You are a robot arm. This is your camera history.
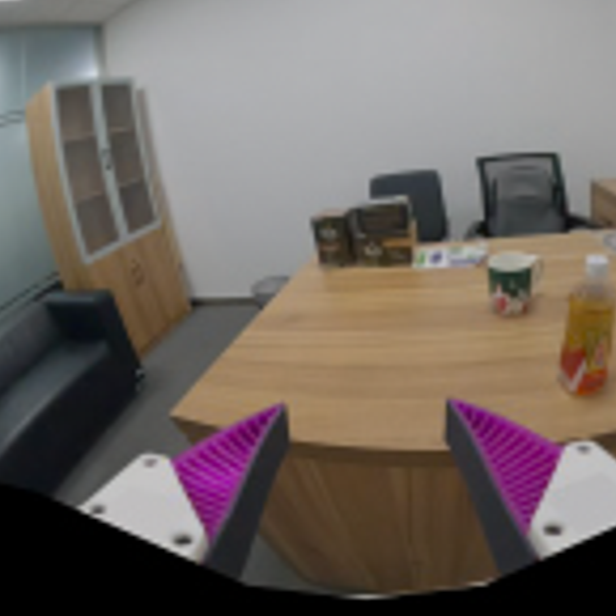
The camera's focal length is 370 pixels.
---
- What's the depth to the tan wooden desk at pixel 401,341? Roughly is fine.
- 0.6 m
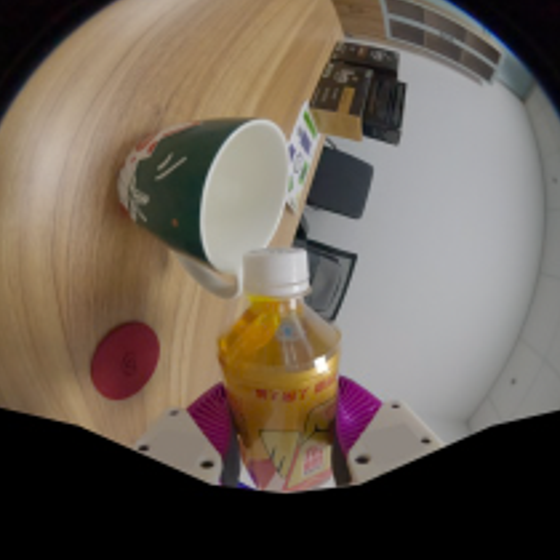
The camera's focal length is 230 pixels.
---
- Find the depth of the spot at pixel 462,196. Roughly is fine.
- 1.2 m
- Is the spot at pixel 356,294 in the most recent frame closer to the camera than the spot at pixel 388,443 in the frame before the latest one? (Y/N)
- N
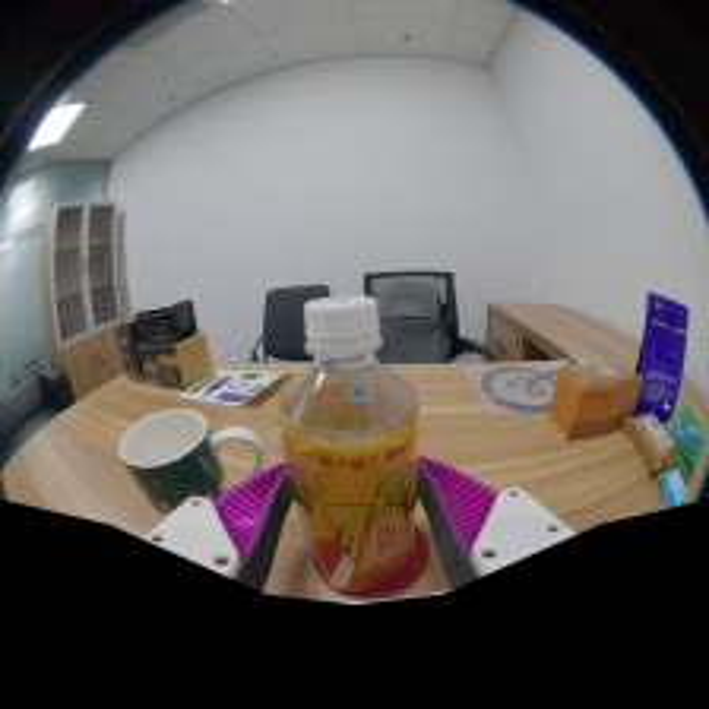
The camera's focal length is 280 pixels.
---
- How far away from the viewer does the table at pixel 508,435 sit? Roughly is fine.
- 0.3 m
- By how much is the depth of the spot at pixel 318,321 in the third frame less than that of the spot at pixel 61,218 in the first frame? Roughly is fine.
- 1.7 m
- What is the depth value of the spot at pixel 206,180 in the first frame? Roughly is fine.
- 2.4 m
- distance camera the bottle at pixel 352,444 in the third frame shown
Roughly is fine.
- 0.1 m
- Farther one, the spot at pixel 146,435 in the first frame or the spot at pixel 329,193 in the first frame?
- the spot at pixel 329,193 in the first frame
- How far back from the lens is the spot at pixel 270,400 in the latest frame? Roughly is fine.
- 0.4 m
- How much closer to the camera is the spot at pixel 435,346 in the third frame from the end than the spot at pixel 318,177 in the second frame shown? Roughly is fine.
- 0.6 m
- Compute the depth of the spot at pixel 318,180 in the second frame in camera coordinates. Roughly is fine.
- 1.2 m
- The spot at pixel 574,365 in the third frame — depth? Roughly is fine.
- 0.3 m
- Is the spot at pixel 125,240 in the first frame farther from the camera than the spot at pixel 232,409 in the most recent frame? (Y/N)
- Y
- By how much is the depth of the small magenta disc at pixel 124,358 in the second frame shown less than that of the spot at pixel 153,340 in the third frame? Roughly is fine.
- 0.3 m
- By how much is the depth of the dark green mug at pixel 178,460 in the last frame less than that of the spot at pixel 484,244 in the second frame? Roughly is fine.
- 1.0 m
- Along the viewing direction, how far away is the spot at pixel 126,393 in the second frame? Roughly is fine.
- 0.2 m
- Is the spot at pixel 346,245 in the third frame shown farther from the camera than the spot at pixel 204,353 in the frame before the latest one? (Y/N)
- Y
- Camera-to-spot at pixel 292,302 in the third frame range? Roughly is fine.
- 1.4 m
